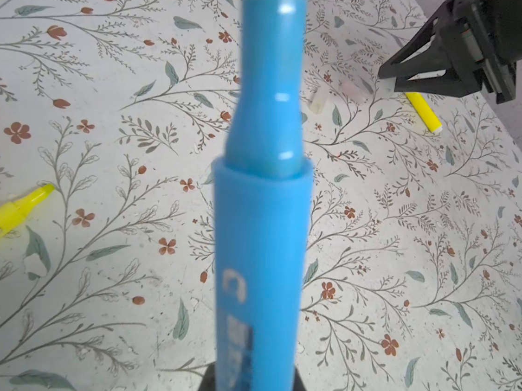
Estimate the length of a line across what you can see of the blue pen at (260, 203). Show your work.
True size ~ 1.4 cm
Edges: (214, 204), (310, 203)
Apparent size = sqrt((310 - 214)**2 + (204 - 203)**2) = 96 px
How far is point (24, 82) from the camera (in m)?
0.251
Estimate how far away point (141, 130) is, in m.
0.274
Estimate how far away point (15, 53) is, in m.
0.258
